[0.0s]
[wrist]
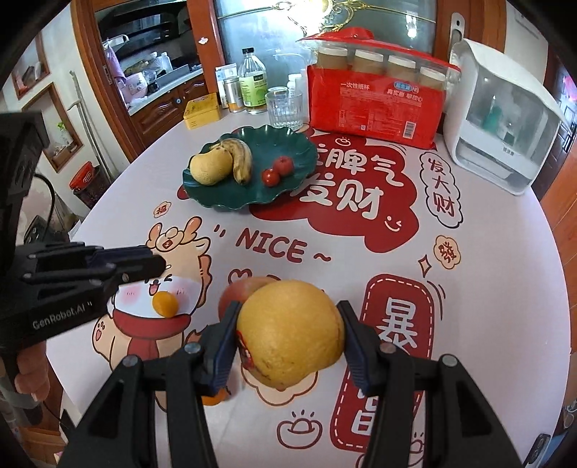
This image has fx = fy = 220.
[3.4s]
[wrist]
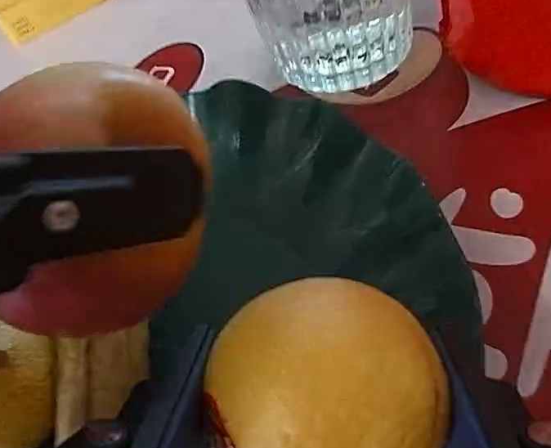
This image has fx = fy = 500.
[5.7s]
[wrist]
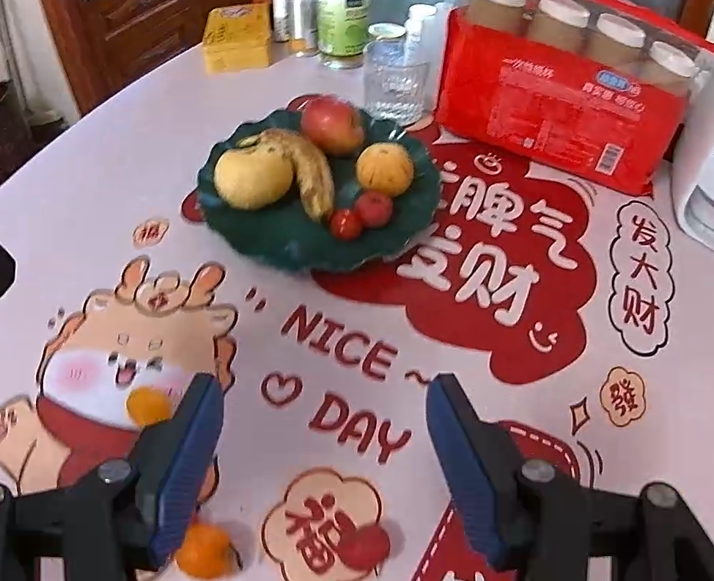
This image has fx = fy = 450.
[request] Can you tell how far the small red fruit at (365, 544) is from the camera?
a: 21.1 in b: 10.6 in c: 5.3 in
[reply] b
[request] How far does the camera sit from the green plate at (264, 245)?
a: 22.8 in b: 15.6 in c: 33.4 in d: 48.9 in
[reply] b
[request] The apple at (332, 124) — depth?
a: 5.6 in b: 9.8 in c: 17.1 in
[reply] c
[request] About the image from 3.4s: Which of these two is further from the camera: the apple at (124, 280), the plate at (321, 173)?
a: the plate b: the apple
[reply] a
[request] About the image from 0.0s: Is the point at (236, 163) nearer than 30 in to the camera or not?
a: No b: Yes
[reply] b
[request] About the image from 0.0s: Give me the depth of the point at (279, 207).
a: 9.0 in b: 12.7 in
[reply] b
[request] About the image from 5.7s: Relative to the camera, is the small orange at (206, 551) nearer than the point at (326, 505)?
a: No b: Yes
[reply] b
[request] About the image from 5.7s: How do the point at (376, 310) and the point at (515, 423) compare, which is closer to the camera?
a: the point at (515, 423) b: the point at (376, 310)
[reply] a
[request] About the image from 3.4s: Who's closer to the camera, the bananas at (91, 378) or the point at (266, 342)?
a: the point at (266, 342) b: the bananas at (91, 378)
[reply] a
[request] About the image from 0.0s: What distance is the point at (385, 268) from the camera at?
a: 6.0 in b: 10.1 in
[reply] b
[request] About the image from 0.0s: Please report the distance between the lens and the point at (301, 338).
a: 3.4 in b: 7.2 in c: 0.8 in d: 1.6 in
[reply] a
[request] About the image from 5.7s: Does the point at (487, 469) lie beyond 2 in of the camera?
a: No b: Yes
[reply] b
